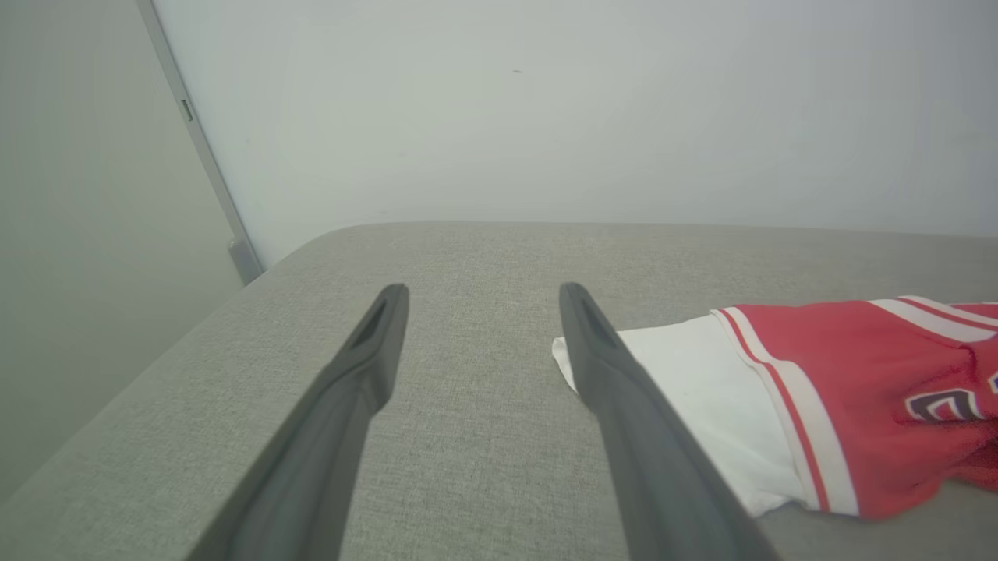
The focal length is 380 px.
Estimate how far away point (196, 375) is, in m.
0.290
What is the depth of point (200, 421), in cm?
25.0
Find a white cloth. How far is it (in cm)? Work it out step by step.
Position in the image: (712, 386)
Edges: (666, 325), (794, 500)
Size in the image = sqrt((794 - 666)**2 + (500 - 325)**2) = 217 px
Actual size ~ 11.8 cm
Depth = focal length * actual size / size in the image = 380 * 11.8 / 217 = 20.7 cm
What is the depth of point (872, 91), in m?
0.488
